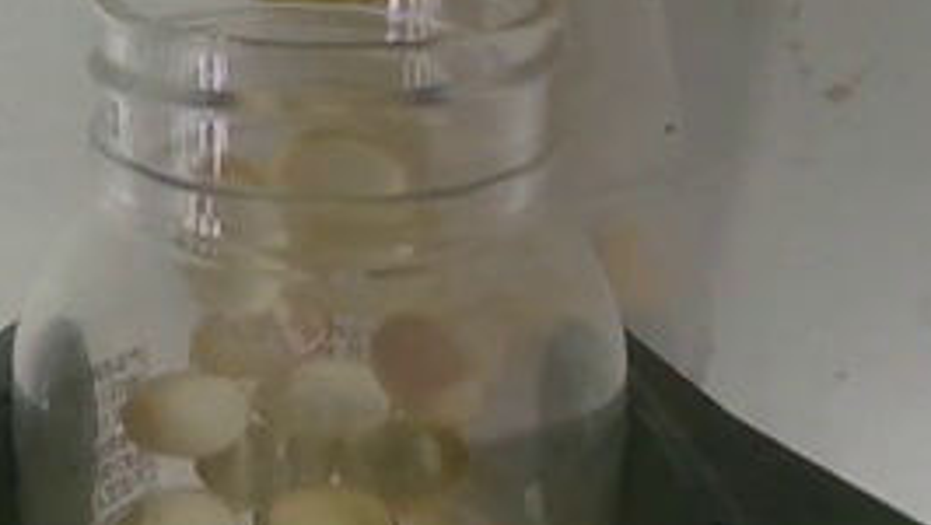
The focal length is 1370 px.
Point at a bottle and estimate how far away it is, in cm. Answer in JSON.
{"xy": [323, 348], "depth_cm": 9.5}
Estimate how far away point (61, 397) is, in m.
0.105
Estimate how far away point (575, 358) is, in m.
0.108
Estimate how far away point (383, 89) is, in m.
0.097
